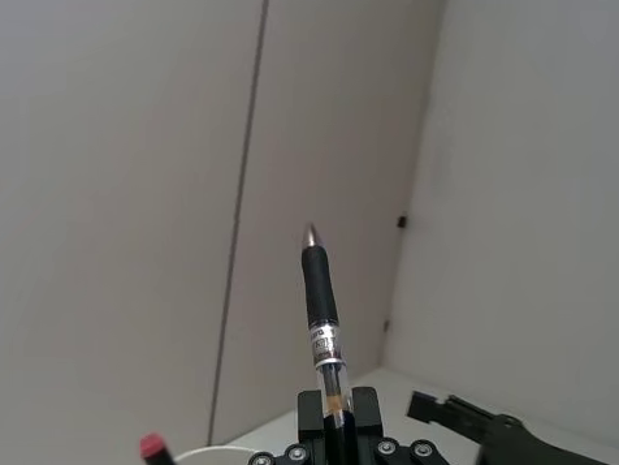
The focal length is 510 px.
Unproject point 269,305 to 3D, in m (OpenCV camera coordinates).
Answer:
(-0.045, 0.083, 0.589)

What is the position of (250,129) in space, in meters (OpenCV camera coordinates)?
(-0.059, -0.102, 0.511)

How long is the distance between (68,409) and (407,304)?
57.5 centimetres

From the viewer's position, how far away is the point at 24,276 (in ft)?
1.14

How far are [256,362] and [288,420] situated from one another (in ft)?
0.37

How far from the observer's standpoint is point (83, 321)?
0.39 meters

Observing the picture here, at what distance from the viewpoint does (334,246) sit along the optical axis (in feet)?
2.25

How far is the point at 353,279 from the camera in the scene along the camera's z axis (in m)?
0.74

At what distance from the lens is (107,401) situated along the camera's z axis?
16.55 inches

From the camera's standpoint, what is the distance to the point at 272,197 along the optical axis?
56.0 cm

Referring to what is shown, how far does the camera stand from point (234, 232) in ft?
1.71

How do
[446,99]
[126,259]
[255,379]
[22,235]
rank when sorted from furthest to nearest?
[446,99]
[255,379]
[126,259]
[22,235]

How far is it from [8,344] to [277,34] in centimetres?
36.6

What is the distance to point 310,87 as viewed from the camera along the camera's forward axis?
579 millimetres

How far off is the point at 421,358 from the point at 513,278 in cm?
20.0

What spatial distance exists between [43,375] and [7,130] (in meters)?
0.17

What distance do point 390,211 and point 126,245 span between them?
48.8cm

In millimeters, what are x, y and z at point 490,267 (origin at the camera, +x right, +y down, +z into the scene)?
(278, 54, 779)

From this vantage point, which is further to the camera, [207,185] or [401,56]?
[401,56]

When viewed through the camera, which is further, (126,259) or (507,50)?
(507,50)

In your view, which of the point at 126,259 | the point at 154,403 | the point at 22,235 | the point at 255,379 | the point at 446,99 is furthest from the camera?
the point at 446,99

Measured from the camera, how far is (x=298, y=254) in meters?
0.62

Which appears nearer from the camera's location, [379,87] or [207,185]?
[207,185]
